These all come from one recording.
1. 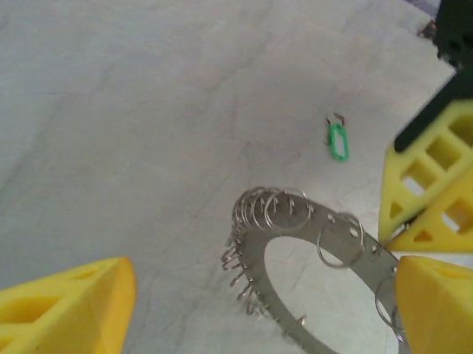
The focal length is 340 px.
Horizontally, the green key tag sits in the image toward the right.
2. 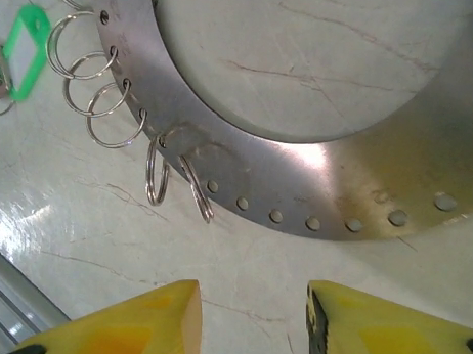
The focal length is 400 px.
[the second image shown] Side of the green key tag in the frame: left.
